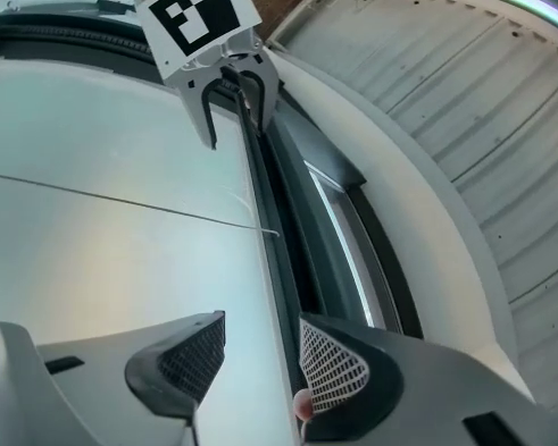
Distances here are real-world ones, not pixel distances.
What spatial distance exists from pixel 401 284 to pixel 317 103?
1.381 meters

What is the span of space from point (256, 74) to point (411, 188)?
0.854 m

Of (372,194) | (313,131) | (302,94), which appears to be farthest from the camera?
(302,94)

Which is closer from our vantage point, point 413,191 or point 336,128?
point 413,191

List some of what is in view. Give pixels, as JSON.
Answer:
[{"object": "ribbed ceiling", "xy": [505, 108]}]

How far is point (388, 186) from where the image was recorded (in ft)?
2.608

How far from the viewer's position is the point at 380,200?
0.810m

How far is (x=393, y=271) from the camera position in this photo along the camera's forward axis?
2.225ft

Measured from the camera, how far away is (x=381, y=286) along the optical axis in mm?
665

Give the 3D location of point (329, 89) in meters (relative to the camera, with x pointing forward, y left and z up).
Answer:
(1.189, -0.431, 1.085)

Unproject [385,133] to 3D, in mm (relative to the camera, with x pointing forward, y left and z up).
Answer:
(869, -629, 518)

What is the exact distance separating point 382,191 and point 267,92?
83.1 cm

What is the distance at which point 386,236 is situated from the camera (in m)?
0.750

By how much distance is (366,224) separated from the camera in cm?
81.1

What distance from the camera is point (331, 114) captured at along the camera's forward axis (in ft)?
3.706

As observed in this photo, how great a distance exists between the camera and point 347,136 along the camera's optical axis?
1009mm

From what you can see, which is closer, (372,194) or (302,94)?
(372,194)

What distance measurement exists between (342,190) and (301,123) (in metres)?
0.462
